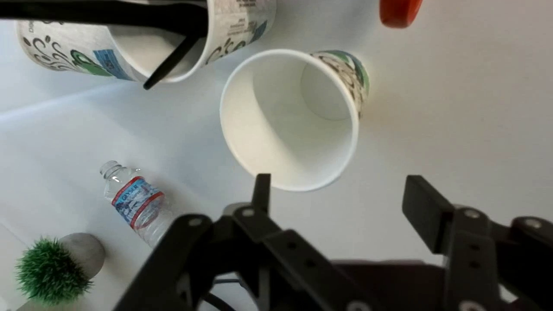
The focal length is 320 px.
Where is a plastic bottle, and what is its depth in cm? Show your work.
Pixel: (135, 200)
Edges: (120, 214), (151, 184)
Apparent size = √((151 − 120)² + (214 − 184)²) = 43 px
Actual size ≈ 5.1 cm
Depth = focal length × actual size / apparent size = 320 × 5.1 / 43 = 38.0 cm
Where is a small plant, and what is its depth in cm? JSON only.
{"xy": [54, 272], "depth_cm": 49.4}
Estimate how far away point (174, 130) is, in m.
0.388
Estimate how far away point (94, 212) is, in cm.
54.7
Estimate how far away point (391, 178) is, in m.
0.291
